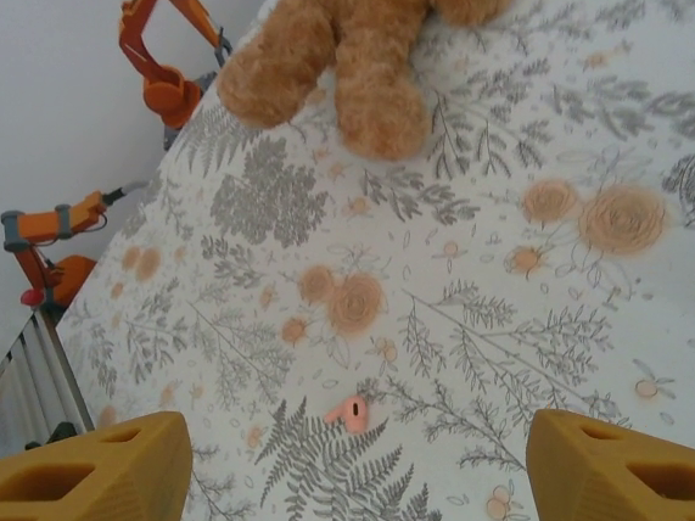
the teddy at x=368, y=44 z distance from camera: 33.6 cm
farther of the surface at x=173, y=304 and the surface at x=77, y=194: the surface at x=77, y=194
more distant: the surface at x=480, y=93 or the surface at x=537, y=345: the surface at x=480, y=93
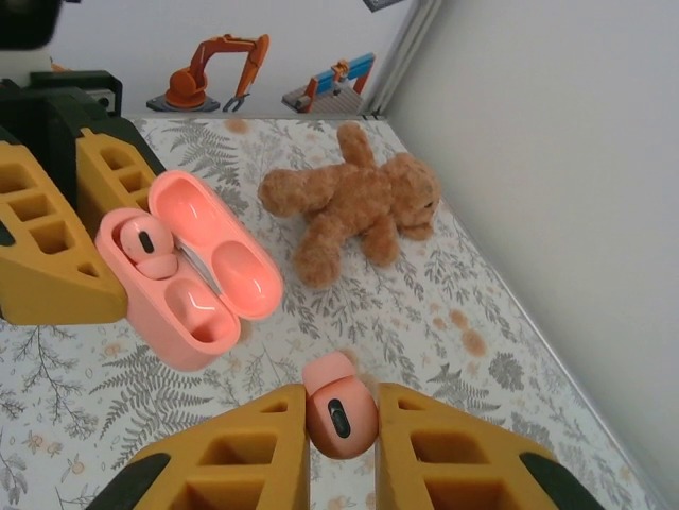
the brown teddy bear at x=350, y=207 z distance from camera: 58.1 cm
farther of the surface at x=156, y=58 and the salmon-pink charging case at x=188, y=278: the surface at x=156, y=58
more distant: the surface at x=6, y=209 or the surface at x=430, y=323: the surface at x=430, y=323
